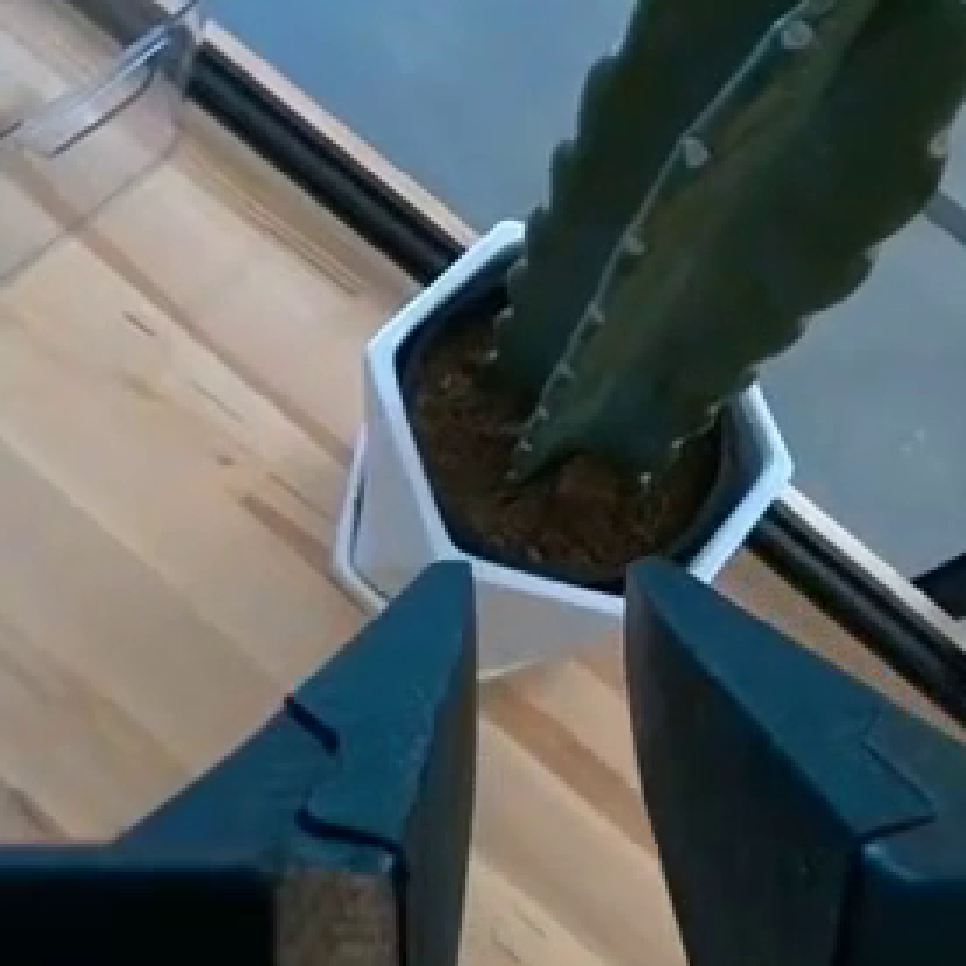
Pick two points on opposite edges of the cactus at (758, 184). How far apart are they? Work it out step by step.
True size ≈ 6.9 cm
Edge pixels: (602, 56), (867, 274)
Size in the image = sqrt((867 - 602)^2 + (274 - 56)^2) = 343 px
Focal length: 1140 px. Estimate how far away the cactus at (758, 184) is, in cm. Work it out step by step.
Depth = focal length * true size / size in the image = 1140 * 6.9 / 343 = 22.9 cm
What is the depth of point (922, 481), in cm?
164.5
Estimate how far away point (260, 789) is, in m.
0.062
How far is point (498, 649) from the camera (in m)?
0.409
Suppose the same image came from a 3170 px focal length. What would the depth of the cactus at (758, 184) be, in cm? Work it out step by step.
Depth = focal length * true size / size in the image = 3170 * 6.9 / 343 = 63.8 cm
